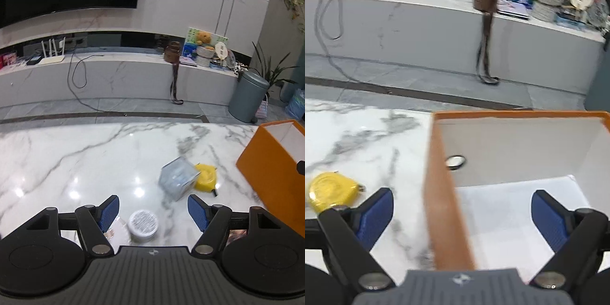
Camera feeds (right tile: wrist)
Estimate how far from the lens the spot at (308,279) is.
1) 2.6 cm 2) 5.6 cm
2) 5.6 cm
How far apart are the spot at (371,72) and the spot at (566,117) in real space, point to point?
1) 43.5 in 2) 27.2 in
1) 43.5 in
